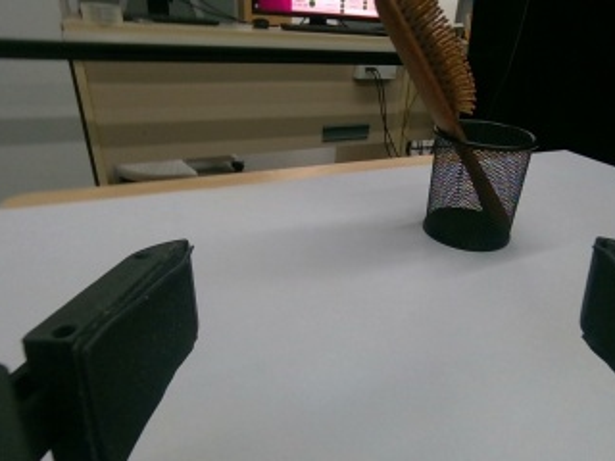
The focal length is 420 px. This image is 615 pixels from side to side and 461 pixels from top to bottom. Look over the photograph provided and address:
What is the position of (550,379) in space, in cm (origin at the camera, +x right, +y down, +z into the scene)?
(14.1, 8.7, 23.0)

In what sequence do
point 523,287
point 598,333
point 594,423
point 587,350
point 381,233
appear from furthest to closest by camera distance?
point 381,233, point 523,287, point 587,350, point 594,423, point 598,333

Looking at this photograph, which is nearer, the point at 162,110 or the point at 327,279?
the point at 327,279

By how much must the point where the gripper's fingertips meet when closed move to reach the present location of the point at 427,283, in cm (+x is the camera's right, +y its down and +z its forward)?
(7.4, 3.4, 20.4)

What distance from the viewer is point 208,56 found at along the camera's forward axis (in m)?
1.088

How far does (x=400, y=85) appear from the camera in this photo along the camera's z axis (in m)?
1.691

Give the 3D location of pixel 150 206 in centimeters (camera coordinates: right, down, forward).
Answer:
(-15.4, -2.4, 42.7)

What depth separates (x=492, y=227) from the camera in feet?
1.169

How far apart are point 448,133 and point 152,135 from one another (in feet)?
4.248

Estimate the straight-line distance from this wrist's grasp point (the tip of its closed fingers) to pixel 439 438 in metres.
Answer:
0.134

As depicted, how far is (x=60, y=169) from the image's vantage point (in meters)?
1.346

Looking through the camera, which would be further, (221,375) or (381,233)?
(381,233)

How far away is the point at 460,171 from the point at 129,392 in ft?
1.047

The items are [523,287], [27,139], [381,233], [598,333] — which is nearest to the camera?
[598,333]

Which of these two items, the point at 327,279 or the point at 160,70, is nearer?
the point at 327,279

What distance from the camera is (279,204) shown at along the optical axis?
44.2cm

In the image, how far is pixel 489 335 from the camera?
0.867ft

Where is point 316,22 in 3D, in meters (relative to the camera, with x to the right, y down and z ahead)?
(0.039, -0.886, 1.767)

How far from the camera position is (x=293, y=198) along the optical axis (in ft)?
1.500

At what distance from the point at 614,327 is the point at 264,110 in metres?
1.545

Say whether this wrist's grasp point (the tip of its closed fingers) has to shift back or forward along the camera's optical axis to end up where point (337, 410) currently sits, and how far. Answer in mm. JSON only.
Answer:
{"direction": "forward", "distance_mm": 100}

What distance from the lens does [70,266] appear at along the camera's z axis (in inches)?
12.96

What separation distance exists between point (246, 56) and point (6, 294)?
38.13 inches

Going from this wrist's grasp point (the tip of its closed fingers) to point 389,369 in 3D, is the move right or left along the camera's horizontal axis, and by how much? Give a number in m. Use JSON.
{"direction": "right", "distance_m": 0.028}

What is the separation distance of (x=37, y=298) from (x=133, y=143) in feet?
4.097

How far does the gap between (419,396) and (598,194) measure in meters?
0.440

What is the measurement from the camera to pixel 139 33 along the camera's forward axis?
4.125 feet
